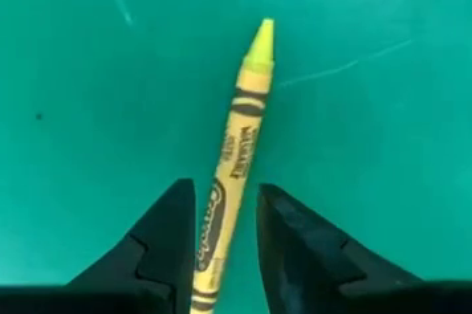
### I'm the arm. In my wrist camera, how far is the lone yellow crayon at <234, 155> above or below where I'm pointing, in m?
0.009 m up

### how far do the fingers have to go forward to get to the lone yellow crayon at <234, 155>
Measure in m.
0.008 m

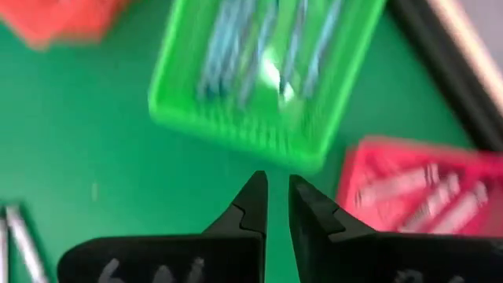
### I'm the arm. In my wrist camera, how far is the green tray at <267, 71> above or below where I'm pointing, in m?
0.038 m up

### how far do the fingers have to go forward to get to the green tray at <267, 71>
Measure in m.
0.108 m

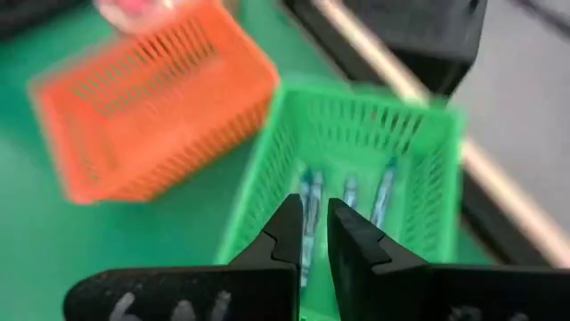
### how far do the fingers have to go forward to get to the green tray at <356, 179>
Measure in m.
0.107 m

